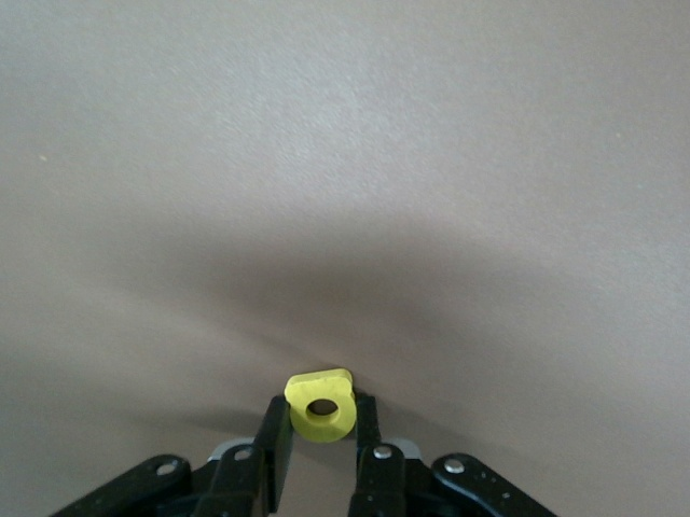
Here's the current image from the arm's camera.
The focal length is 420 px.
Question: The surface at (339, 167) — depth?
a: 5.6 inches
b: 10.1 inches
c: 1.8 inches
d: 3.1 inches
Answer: a

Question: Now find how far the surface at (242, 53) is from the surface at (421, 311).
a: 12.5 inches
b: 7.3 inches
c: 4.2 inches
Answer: c

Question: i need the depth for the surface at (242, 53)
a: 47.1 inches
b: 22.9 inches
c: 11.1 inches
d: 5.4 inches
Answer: d

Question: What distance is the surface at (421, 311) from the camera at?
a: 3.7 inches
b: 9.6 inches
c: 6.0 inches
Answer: c

